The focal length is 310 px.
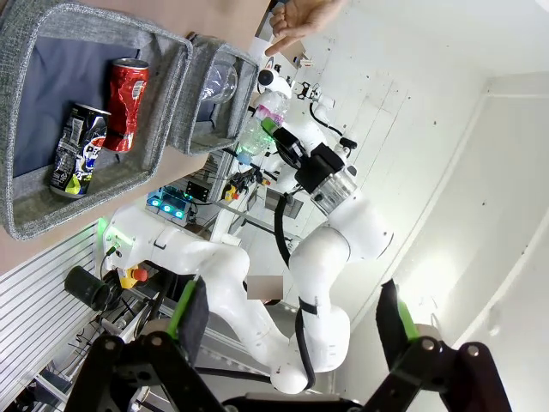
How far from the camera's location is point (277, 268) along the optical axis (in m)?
4.161

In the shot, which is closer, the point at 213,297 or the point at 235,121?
the point at 213,297

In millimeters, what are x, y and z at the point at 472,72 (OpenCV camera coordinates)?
(2329, -1664, 2999)

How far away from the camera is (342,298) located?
13.766 ft

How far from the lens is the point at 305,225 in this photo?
3.883 meters

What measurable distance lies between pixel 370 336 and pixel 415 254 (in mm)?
1145

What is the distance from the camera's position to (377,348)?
10.505 ft

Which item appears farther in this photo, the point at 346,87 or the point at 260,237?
the point at 260,237

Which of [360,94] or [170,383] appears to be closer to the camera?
[170,383]

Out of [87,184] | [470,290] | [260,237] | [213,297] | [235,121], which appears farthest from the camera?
[260,237]

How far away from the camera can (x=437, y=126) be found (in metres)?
3.320

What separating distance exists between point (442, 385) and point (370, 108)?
369.3cm

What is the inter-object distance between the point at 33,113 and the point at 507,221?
9.232 ft

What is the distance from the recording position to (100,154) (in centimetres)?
40.7

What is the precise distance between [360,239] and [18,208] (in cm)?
54.1

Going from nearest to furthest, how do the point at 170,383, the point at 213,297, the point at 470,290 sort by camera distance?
the point at 170,383
the point at 213,297
the point at 470,290

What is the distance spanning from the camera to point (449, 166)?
11.235 feet

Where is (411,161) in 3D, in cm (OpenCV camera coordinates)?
(158.9, -58.5, 350.3)

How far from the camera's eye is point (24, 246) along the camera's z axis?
31.3cm

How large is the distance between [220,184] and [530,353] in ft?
7.306

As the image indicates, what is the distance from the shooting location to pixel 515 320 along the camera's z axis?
157.1cm

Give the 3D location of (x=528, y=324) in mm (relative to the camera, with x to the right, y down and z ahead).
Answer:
(1602, 734, 1437)

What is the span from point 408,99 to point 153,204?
2.977 metres
